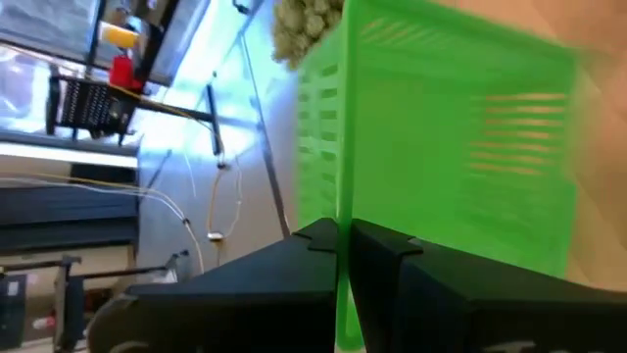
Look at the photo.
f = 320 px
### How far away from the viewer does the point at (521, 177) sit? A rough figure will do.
0.20 meters

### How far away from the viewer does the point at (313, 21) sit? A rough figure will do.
0.45 meters

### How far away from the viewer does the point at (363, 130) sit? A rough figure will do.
0.18 meters

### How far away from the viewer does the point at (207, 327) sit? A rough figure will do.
0.04 meters

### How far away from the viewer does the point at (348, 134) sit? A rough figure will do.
0.10 meters

